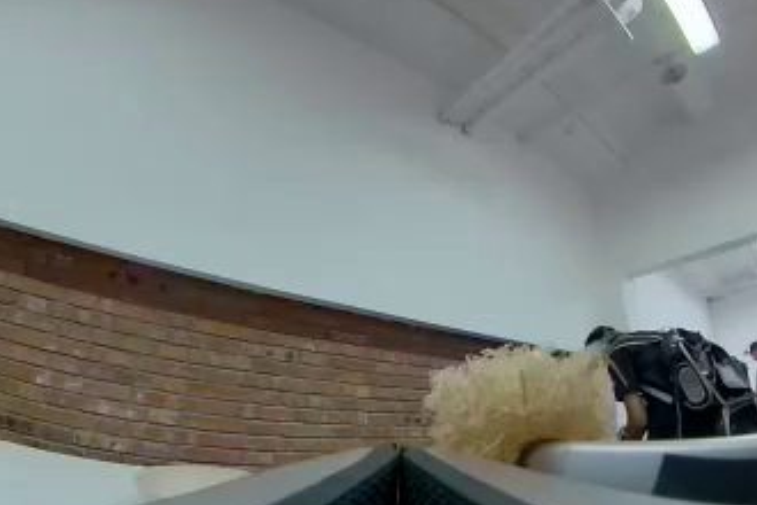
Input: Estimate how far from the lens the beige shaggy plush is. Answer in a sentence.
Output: The beige shaggy plush has a depth from the camera of 10.2 cm.
